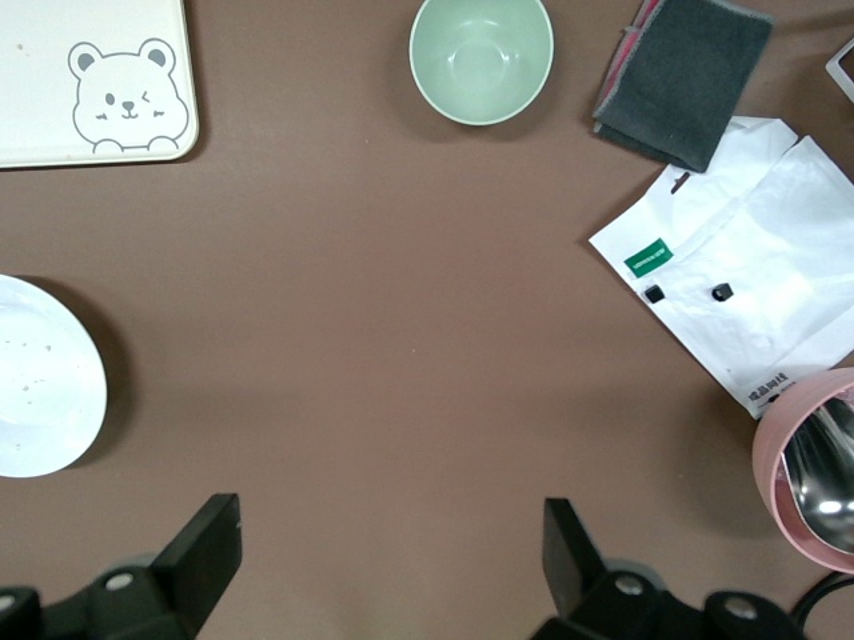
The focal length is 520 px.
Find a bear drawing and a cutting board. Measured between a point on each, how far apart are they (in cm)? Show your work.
Bear drawing: at (128, 107), depth ~ 49.9 cm
Cutting board: at (96, 74), depth ~ 49.4 cm
Difference across the image ~ 4.1 cm
Depth difference = 49.9 - 49.4 = 0.5 cm
Total distance = sqrt(difference across the image**2 + depth difference**2) = sqrt(4.1**2 + 0.5**2) = 4.1 cm
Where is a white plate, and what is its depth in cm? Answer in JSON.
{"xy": [51, 370], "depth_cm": 55.8}
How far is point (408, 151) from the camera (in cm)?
50.0
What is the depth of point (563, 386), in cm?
54.6
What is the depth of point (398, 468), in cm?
57.5
